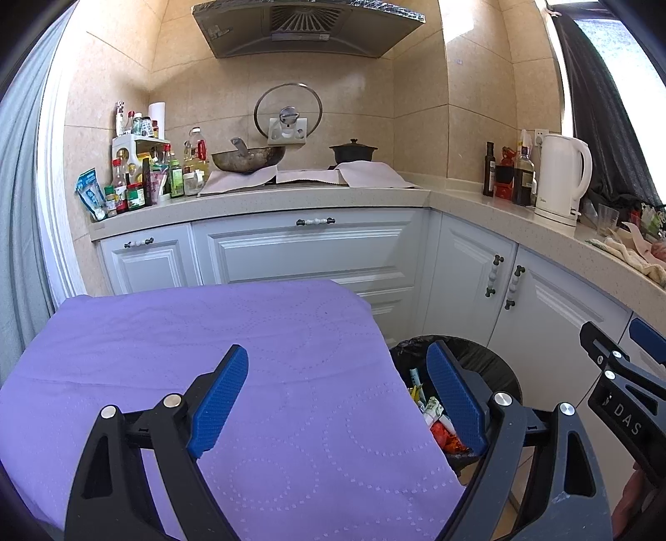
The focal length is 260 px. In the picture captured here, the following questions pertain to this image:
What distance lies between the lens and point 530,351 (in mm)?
476

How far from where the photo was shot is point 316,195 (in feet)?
2.388

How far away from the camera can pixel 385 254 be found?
0.888m

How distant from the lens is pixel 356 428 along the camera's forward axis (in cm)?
23.4

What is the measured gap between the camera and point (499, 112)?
2.585 feet

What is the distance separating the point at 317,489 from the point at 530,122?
1410mm

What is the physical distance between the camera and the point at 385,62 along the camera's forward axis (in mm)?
1012

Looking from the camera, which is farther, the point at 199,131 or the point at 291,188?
the point at 199,131

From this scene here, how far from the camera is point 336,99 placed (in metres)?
1.071

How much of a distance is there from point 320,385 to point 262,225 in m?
0.572

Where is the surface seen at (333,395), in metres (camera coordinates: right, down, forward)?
(-0.004, 0.136, 0.278)

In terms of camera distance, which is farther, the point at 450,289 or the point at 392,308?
the point at 392,308

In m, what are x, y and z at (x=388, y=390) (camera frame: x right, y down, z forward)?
(0.063, 0.133, 0.281)

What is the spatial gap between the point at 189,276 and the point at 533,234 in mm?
969

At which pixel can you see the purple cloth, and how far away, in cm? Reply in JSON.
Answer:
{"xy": [208, 333], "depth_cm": 37.3}

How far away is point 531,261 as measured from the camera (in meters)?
0.470

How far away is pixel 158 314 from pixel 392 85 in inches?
58.12

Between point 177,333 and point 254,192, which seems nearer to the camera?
point 177,333
